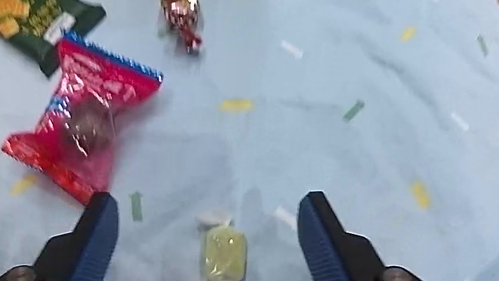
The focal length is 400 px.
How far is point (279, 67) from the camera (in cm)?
21.4
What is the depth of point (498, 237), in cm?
16.4
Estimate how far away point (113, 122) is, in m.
0.188
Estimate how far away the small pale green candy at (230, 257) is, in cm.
17.7
